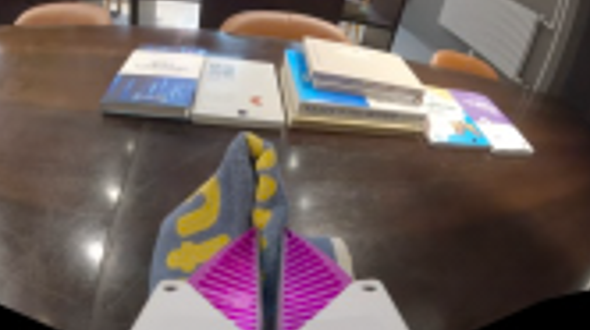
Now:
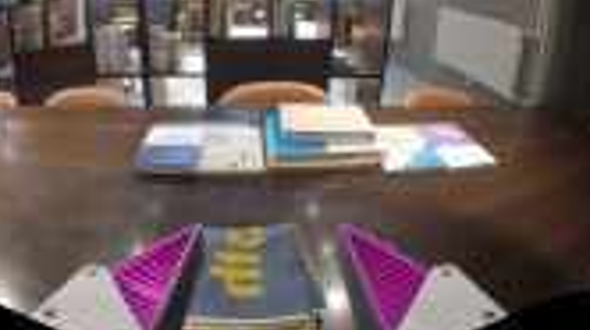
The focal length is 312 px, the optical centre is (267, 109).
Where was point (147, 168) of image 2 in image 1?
[122, 107]
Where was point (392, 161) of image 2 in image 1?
[435, 130]
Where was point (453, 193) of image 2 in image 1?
[499, 181]
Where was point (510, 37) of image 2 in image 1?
[524, 20]
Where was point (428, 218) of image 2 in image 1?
[480, 211]
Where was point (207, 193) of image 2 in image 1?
[204, 150]
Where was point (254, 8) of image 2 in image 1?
out of view
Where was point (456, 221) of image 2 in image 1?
[506, 218]
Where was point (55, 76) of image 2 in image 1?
out of view
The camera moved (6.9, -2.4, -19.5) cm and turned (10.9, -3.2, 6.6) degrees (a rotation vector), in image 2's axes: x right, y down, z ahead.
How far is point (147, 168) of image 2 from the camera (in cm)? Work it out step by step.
Match in image 1: (122, 107)
Lens distortion: too large to triangulate
Estimated depth ~ 65.8 cm
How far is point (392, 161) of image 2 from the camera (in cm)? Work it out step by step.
Match in image 1: (435, 130)
Lens distortion: too large to triangulate
Estimated depth ~ 72.5 cm
